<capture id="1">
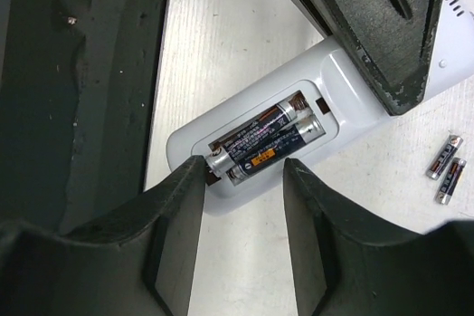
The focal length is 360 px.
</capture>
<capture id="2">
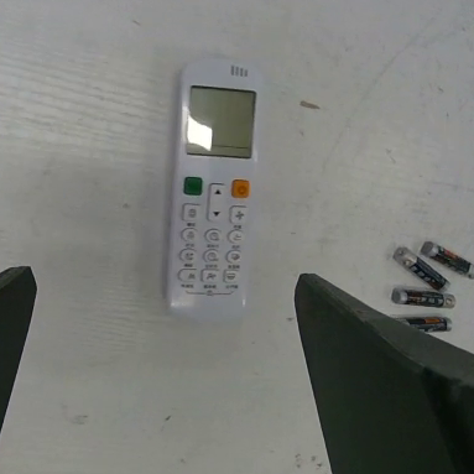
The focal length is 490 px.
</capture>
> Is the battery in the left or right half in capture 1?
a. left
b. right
b
